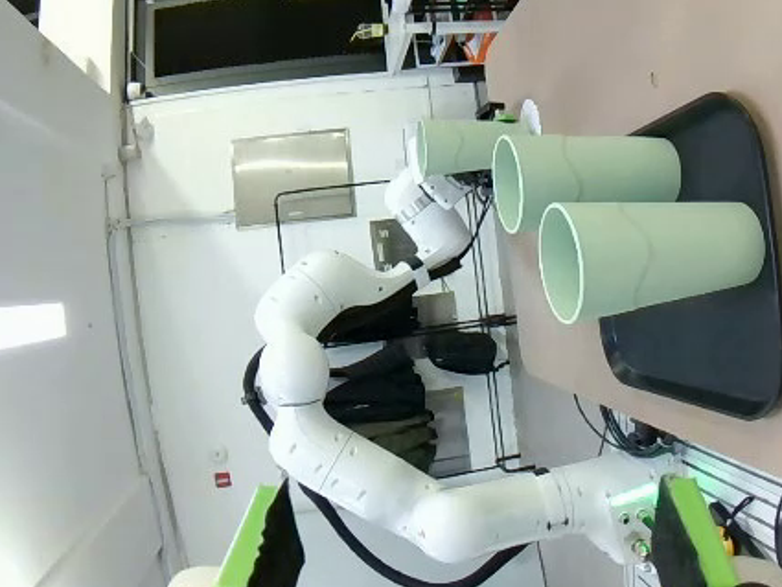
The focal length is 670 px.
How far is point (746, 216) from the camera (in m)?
0.473
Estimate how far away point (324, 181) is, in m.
4.179
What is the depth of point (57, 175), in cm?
277.7
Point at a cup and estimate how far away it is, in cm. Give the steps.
Location: (615, 258)
Endpoints: (652, 203), (652, 304)
Apparent span = 304 − 203 = 101 px
Physical span ≈ 7.2 cm
Distance = focal length × physical span / apparent span = 670 × 7.2 / 101 = 47.8 cm
